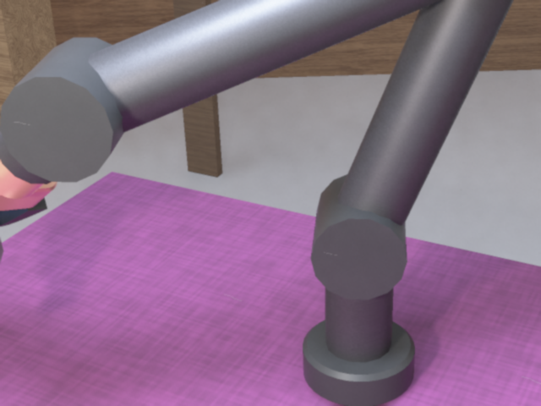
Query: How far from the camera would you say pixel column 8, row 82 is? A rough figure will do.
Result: approx. 3.02 meters
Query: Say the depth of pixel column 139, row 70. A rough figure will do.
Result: approx. 0.60 meters
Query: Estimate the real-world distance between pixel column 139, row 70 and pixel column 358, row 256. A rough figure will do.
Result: approx. 0.23 meters
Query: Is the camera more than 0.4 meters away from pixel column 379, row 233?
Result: yes
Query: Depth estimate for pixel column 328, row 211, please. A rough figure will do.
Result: approx. 0.73 meters
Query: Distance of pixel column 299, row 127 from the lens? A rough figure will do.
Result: approx. 3.49 meters
